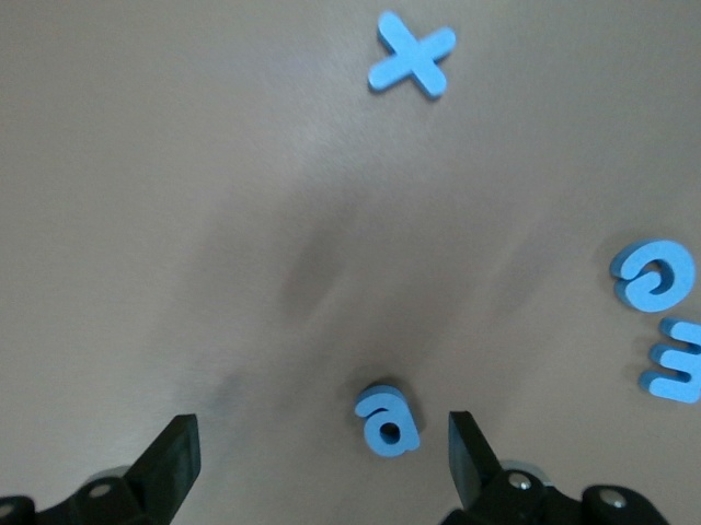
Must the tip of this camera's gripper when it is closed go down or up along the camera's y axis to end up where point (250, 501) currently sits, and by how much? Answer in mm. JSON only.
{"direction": "down", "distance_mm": 57}

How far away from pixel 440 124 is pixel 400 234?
0.05 metres

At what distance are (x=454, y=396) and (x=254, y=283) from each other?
0.11 metres

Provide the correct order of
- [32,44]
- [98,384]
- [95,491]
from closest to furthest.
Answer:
[95,491] < [32,44] < [98,384]

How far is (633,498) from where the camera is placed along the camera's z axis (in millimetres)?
94

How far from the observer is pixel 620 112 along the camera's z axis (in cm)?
17.7

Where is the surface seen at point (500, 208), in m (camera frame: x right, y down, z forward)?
(0.064, -0.024, 0.184)

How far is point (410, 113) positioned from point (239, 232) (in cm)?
8.9

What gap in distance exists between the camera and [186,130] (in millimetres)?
177

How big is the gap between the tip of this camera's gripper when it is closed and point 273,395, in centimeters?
4.3

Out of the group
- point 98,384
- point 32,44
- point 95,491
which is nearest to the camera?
point 95,491

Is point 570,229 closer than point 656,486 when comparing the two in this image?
Yes

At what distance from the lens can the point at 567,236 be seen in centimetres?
18.6

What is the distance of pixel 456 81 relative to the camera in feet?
0.57

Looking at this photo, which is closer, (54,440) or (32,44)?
(32,44)

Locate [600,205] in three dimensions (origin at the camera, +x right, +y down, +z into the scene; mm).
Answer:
(108, -26, 184)

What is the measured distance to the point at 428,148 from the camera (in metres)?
0.18

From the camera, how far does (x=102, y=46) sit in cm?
17.0

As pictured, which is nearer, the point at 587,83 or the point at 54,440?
the point at 587,83

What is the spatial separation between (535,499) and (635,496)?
2.2 cm

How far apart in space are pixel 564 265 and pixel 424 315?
66mm

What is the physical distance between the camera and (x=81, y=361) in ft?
0.63

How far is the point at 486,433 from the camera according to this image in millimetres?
202

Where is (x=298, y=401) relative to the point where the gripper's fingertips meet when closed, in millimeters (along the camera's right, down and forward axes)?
(-15, 5, 35)

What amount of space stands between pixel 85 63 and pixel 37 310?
10.9 cm

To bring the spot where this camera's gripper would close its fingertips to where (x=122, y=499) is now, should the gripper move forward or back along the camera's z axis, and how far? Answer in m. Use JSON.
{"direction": "back", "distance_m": 0.065}

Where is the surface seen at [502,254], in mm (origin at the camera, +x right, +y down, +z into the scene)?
(66, -4, 187)
